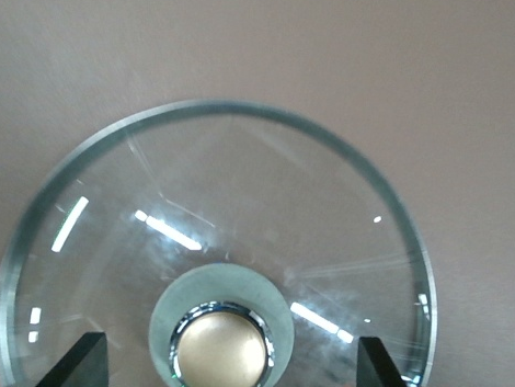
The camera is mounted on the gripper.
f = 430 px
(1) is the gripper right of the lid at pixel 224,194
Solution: Yes.
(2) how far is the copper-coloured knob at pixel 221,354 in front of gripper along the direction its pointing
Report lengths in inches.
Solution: 0.7
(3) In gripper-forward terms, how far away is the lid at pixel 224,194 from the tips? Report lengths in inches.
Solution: 3.2
